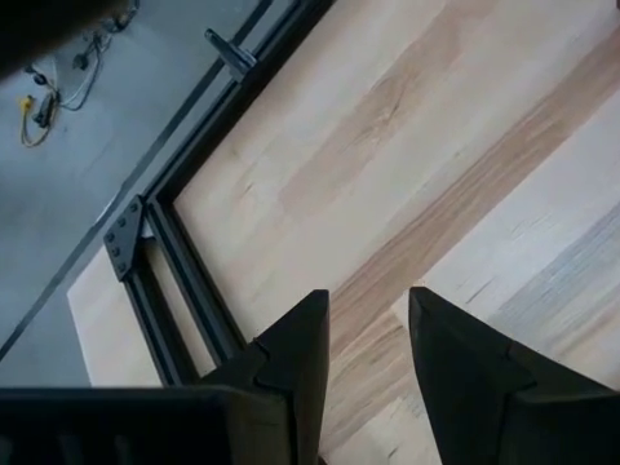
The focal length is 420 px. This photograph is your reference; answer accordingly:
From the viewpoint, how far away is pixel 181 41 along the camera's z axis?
224.9cm

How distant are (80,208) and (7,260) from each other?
0.846m

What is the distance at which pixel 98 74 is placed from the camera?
2701 millimetres

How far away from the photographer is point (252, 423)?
1.66 inches

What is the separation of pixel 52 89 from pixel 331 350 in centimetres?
348.6

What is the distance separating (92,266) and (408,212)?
35.3cm

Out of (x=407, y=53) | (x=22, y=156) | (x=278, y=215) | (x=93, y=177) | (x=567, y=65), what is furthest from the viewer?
(x=22, y=156)

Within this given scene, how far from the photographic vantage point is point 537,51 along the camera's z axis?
244 mm

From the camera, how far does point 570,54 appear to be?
0.233 metres

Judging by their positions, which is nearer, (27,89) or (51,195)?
(51,195)

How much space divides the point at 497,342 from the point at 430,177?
20.7 cm

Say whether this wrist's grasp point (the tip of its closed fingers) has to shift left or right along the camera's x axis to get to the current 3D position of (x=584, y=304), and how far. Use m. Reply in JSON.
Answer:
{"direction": "right", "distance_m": 0.122}

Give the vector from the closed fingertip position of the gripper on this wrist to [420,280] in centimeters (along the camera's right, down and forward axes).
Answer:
(5.2, 1.0, 14.6)

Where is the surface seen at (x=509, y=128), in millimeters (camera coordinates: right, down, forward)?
(120, -62, 244)

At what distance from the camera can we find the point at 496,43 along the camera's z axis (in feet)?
0.853

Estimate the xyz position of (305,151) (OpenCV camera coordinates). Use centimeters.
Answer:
(-0.3, -6.3, 33.1)

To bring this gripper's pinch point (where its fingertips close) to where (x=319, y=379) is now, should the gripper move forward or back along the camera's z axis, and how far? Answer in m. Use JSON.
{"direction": "back", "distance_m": 0.023}

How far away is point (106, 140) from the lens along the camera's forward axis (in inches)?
97.08

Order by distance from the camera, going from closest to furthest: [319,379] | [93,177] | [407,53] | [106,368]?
1. [319,379]
2. [407,53]
3. [106,368]
4. [93,177]

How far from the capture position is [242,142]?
0.376m

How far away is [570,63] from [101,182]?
252.3 centimetres

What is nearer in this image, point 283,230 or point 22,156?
point 283,230

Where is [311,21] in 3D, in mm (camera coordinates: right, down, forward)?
(2, -178, 353)

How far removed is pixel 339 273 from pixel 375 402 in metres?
0.086

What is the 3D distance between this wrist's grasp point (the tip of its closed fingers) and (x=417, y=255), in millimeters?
159

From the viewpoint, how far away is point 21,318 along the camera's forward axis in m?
2.547

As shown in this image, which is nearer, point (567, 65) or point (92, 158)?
point (567, 65)
